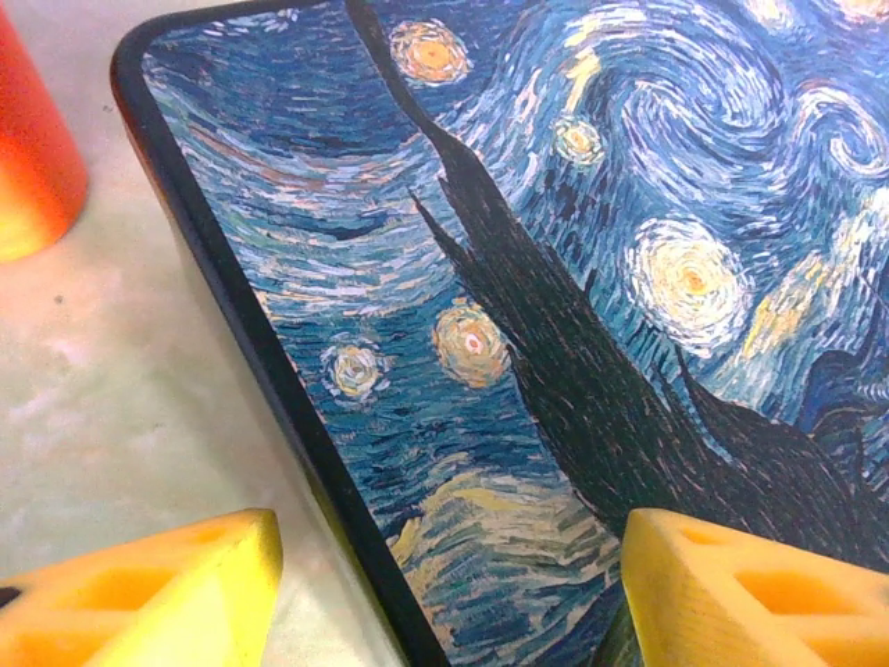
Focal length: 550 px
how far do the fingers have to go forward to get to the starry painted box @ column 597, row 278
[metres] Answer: Approximately 0.037 m.
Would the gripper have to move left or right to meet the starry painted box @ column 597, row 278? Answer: Hmm, right.
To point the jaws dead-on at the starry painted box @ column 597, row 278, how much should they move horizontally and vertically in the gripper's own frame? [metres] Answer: Shift 0.030 m to the right and 0.027 m up.
